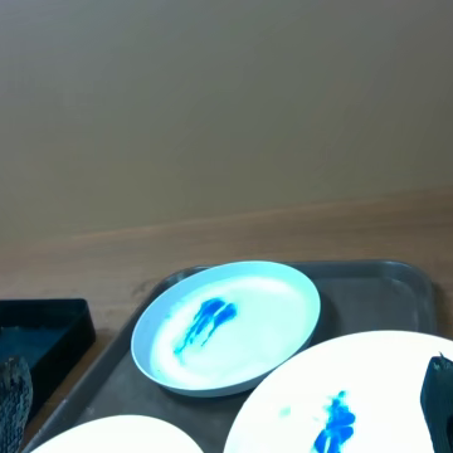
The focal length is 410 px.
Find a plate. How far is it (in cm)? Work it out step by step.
Location: (228, 322)
Opposite edges: (155, 381), (296, 269)
Apparent size = √((296 - 155)² + (381 - 269)²) = 180 px
True size ≈ 18.0 cm
Distance from the camera = focal length · true size / apparent size = 410 · 18.0 / 180 = 41.0 cm
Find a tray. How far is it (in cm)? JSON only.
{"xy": [376, 293], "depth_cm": 39.2}
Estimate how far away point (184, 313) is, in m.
0.44
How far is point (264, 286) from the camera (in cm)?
44.4
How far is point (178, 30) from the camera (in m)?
0.55
